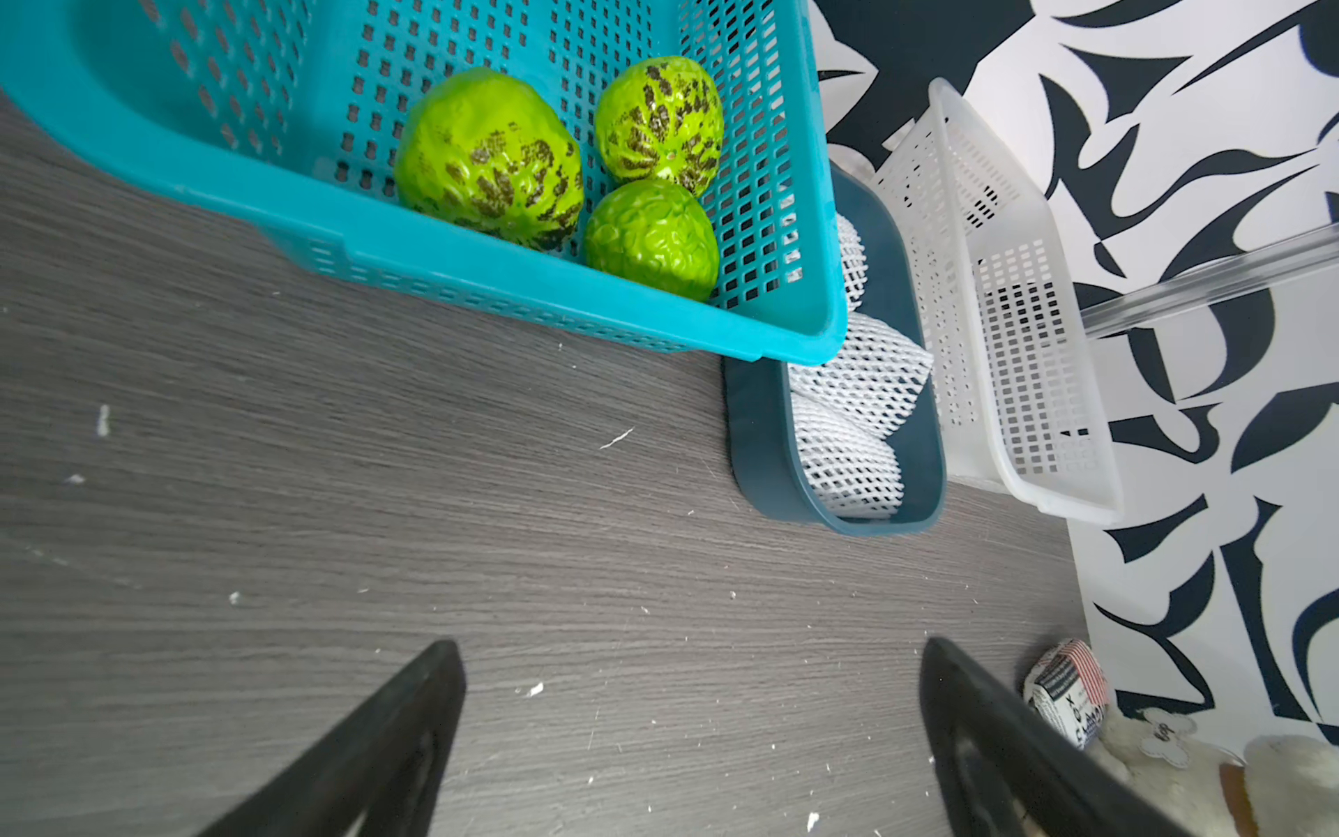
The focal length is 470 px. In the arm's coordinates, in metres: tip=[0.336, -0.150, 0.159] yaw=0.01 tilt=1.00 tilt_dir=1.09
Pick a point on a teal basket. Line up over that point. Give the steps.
Teal basket: at (244, 106)
Spot straight below the gripper: (489, 629)
Gap right in the picture ≈ -0.115 m
Gap up in the picture ≈ 0.157 m
Picture right, in the arm's axes = (cos(yaw), sin(yaw)) = (cos(0.01), sin(0.01)) = (1.000, 0.010)
Picture up, in the arm's axes = (-sin(yaw), cos(yaw)) = (-0.010, 1.000)
Move = gap right * picture right + gap up * picture up = -0.115 * (1.000, 0.010) + 0.157 * (-0.010, 1.000) = (-0.117, 0.156) m
New position = tip + move = (0.336, -0.150) + (-0.117, 0.156) = (0.219, 0.006) m
Distance to move = sqrt((-0.117)^2 + 0.156^2) = 0.195 m
Lined up already (within 0.02 m)? 0.195 >= 0.02, so no
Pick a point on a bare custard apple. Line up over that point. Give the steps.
Bare custard apple: at (490, 155)
Spot straight below the gripper: (489, 629)
Gap right in the picture ≈ -0.042 m
Gap up in the picture ≈ 0.157 m
Picture right, in the arm's axes = (cos(yaw), sin(yaw)) = (cos(0.01), sin(0.01)) = (1.000, 0.010)
Picture up, in the arm's axes = (-sin(yaw), cos(yaw)) = (-0.010, 1.000)
Move = gap right * picture right + gap up * picture up = -0.042 * (1.000, 0.010) + 0.157 * (-0.010, 1.000) = (-0.044, 0.157) m
New position = tip + move = (0.336, -0.150) + (-0.044, 0.157) = (0.292, 0.007) m
Distance to move = sqrt((-0.044)^2 + 0.157^2) = 0.163 m
Lined up already (within 0.02 m)? 0.163 >= 0.02, so no
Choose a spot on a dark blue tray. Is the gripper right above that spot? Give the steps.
Dark blue tray: at (764, 457)
Spot straight below the gripper: (489, 629)
Gap right in the picture ≈ 0.128 m
Gap up in the picture ≈ 0.081 m
Picture right, in the arm's axes = (cos(yaw), sin(yaw)) = (cos(0.01), sin(0.01)) = (1.000, 0.010)
Picture up, in the arm's axes = (-sin(yaw), cos(yaw)) = (-0.010, 1.000)
Move = gap right * picture right + gap up * picture up = 0.128 * (1.000, 0.010) + 0.081 * (-0.010, 1.000) = (0.127, 0.082) m
New position = tip + move = (0.336, -0.150) + (0.127, 0.082) = (0.463, -0.068) m
Distance to move = sqrt(0.127^2 + 0.082^2) = 0.151 m
Lined up (within 0.02 m)? 0.151 >= 0.02, so no
